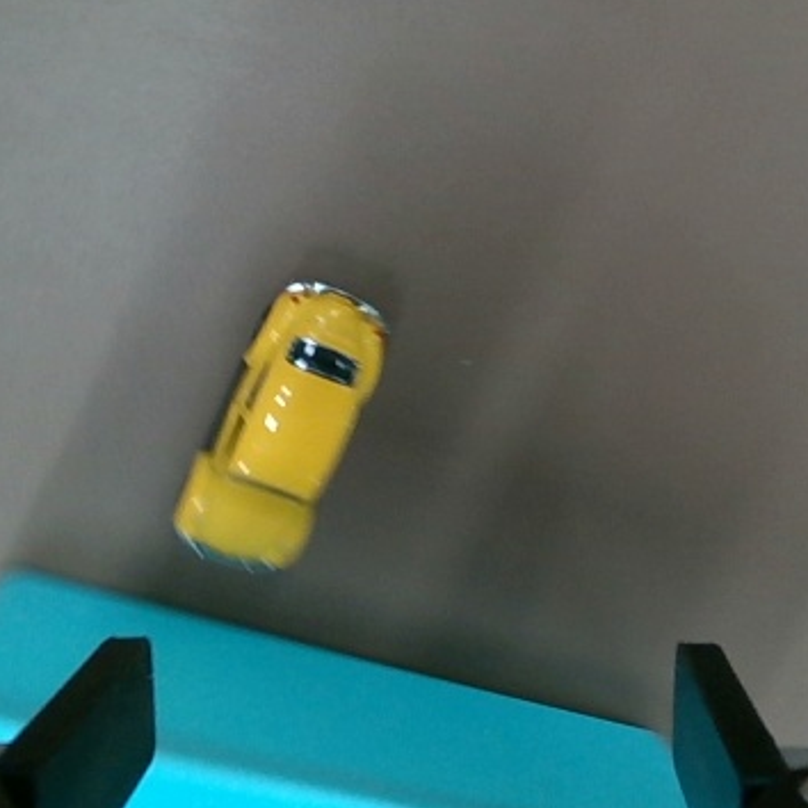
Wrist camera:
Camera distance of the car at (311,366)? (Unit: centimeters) It's 29 centimeters away.
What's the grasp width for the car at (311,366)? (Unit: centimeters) Something like 4 centimeters.
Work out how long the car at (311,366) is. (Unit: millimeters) Around 102 millimeters, longest side.
